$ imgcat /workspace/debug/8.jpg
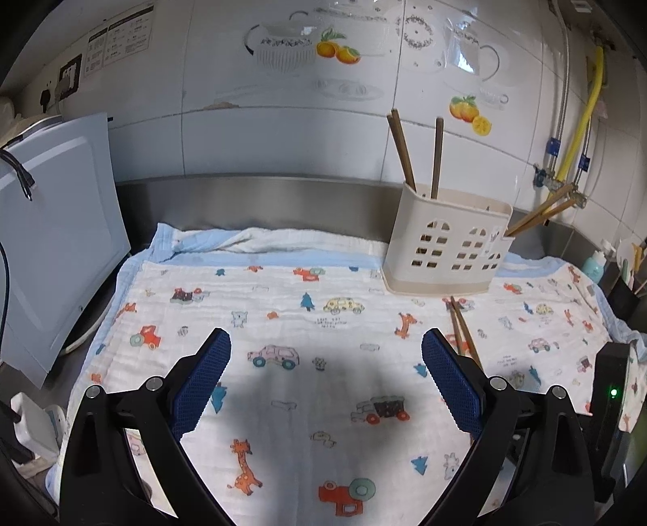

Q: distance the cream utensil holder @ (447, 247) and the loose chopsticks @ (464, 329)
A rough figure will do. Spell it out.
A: eleven centimetres
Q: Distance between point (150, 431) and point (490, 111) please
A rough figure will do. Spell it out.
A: fifty-four centimetres
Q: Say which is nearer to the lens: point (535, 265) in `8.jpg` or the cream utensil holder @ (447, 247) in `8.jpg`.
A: the cream utensil holder @ (447, 247) in `8.jpg`
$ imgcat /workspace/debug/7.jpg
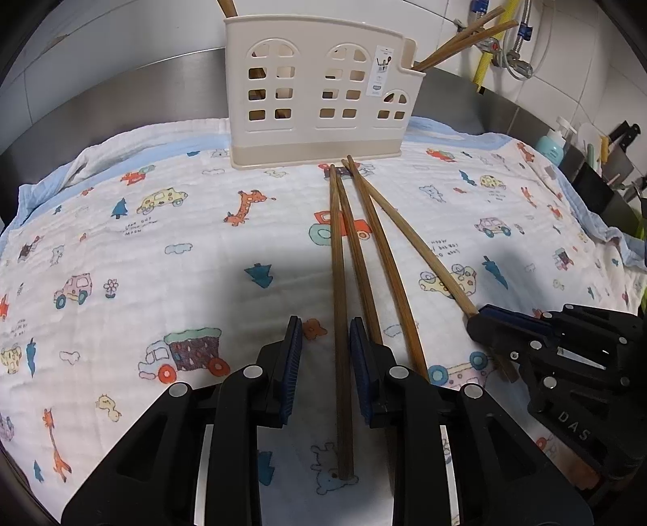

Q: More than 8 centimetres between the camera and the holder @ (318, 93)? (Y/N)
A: Y
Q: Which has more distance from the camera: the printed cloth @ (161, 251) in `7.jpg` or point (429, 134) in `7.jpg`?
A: point (429, 134) in `7.jpg`
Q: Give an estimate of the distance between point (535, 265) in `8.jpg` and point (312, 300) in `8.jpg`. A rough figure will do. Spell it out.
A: fifty-six centimetres
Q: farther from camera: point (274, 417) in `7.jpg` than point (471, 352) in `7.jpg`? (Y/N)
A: N
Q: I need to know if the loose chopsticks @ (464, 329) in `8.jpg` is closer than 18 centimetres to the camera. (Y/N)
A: N
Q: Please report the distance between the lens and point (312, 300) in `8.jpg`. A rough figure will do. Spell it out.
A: thirty-one centimetres
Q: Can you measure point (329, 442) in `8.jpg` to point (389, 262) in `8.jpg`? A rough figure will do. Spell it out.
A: twenty-five centimetres
